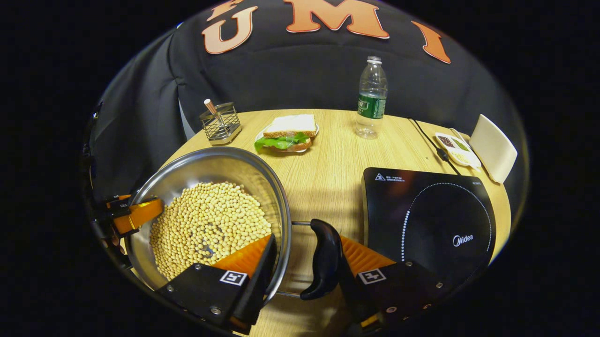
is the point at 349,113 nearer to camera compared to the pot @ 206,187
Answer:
No
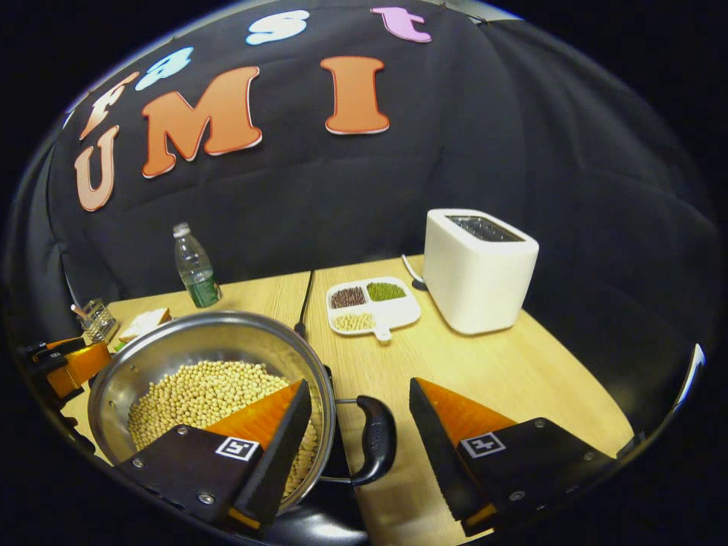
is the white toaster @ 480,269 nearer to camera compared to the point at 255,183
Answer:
Yes
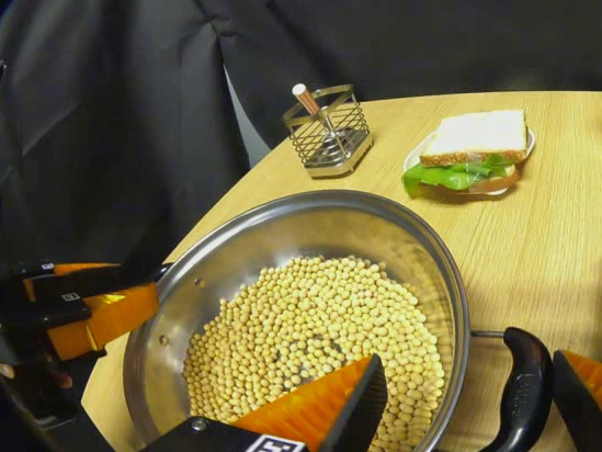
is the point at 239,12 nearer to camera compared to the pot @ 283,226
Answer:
No
